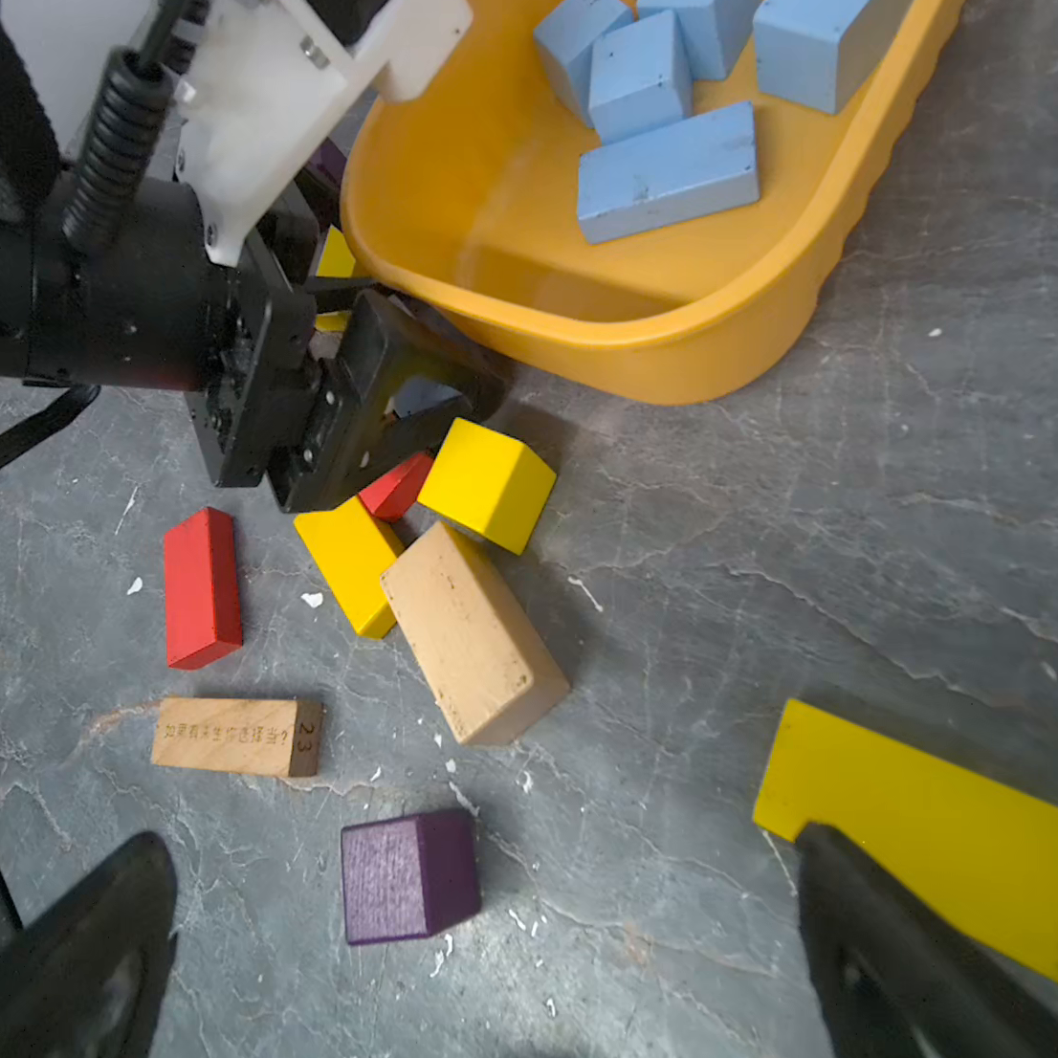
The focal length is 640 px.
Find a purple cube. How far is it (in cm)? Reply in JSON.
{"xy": [409, 861], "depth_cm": 17.9}
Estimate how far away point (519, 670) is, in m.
0.180
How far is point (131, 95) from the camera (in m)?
0.133
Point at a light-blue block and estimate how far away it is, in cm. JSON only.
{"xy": [671, 175], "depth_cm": 22.0}
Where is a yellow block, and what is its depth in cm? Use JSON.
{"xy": [990, 852], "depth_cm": 13.5}
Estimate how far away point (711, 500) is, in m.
0.199
